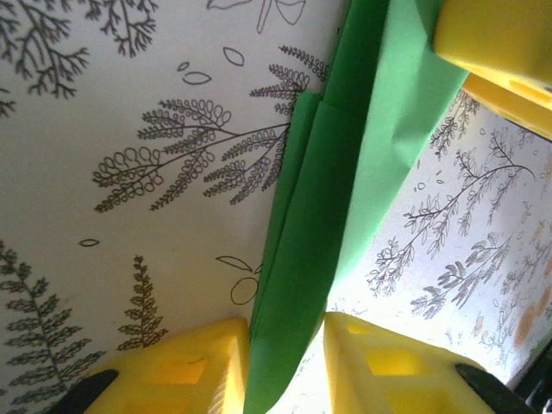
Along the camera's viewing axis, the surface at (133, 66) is 6.3 centimeters out.
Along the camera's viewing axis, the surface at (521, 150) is 18.6 centimeters out.
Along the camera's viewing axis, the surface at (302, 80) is 8.6 centimeters out.
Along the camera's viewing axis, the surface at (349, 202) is 9.4 centimeters out.
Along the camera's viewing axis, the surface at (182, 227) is 7.6 centimeters out.
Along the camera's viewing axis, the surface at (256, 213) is 8.7 centimeters out.
